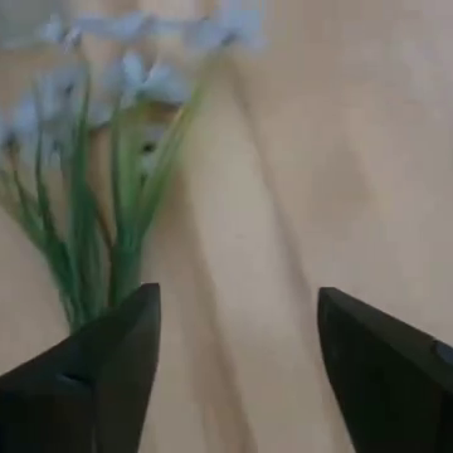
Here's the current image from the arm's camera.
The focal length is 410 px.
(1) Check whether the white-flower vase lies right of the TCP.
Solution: No.
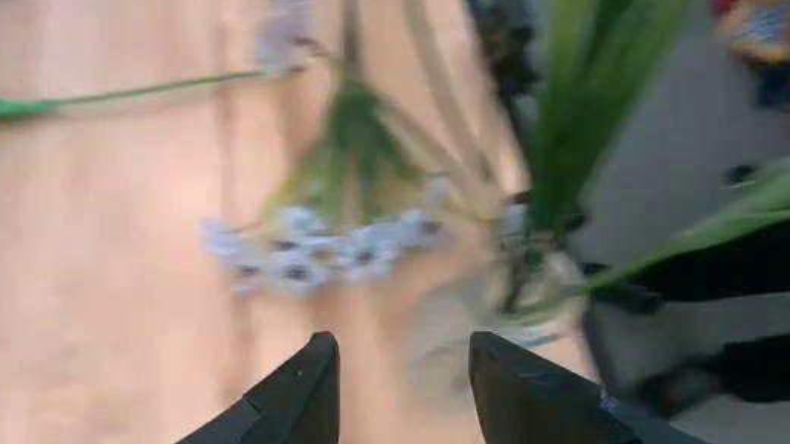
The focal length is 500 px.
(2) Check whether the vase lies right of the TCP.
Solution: Yes.
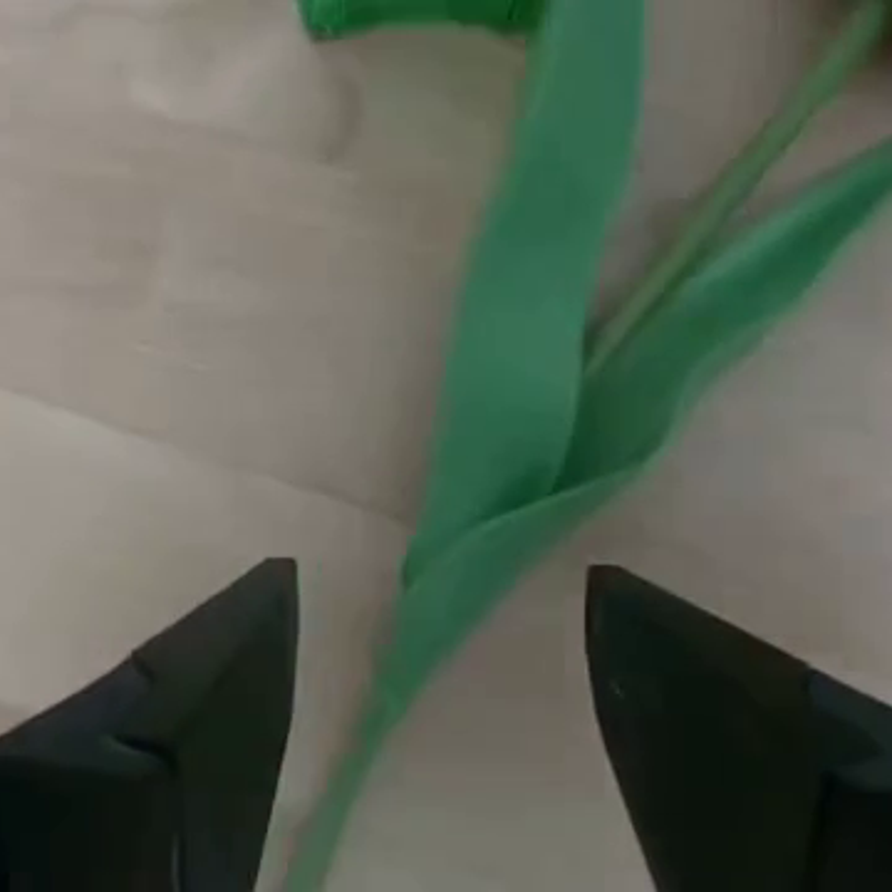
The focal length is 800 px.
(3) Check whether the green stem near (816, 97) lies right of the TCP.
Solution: Yes.
